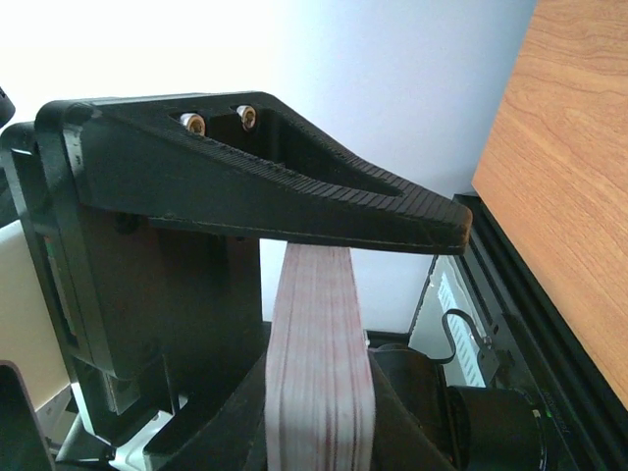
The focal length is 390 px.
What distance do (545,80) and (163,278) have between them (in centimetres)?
35.3

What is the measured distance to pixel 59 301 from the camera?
0.095m

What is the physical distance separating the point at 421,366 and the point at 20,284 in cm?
25.0

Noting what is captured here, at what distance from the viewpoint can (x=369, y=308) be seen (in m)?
0.661

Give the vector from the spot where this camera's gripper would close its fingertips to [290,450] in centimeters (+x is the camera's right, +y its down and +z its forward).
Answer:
(-0.5, 0.1, -3.4)

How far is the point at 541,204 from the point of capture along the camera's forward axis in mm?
311

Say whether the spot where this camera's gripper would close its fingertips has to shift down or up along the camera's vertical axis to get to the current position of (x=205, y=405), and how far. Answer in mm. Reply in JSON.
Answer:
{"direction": "down", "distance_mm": 21}

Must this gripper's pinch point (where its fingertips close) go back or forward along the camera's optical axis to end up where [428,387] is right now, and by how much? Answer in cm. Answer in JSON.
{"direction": "forward", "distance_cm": 17.0}

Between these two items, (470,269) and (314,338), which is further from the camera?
(470,269)

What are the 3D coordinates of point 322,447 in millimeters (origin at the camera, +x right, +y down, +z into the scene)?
(1, 34, 61)

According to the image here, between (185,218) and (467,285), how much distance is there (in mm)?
422

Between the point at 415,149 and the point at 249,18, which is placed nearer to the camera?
the point at 249,18

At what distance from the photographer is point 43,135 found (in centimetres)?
7.3

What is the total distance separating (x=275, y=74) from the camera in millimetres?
451

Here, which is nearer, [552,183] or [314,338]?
[314,338]

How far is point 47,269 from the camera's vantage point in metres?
0.091

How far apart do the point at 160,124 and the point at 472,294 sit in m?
0.415

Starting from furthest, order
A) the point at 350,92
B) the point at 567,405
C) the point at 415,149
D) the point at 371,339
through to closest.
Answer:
the point at 371,339
the point at 415,149
the point at 350,92
the point at 567,405

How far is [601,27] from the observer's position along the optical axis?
26.4 cm

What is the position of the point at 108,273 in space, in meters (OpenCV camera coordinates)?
(-0.048, 0.009, 0.088)

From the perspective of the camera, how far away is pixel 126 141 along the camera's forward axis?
0.073 m

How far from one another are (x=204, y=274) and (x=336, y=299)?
5.6cm

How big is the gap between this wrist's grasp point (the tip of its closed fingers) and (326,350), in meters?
0.031

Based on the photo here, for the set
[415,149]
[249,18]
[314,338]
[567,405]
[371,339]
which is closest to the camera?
[314,338]

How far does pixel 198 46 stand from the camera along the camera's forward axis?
439 mm

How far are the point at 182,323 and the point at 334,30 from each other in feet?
1.317

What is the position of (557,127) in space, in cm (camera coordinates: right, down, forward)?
(19.2, -8.5, 30.0)
